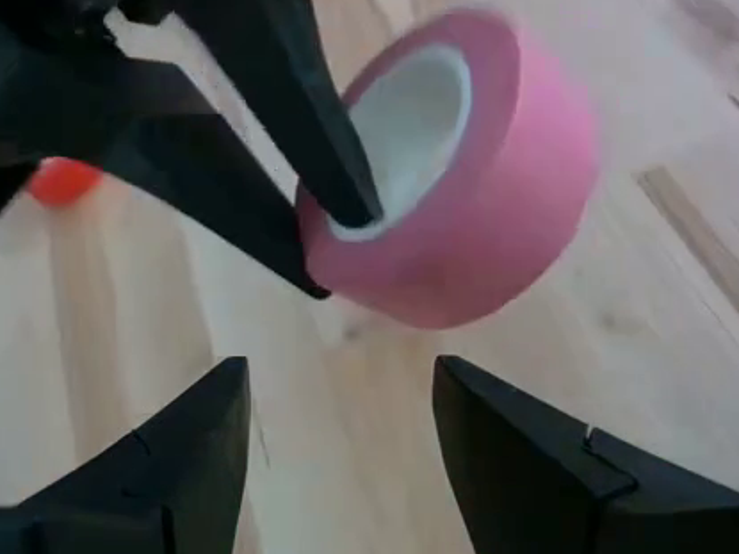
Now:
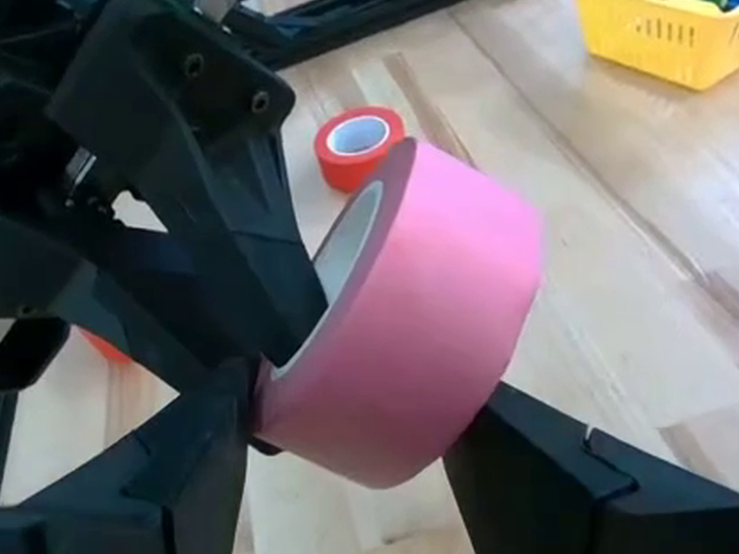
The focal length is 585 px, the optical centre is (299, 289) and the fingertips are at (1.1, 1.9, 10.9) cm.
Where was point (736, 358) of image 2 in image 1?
[724, 84]
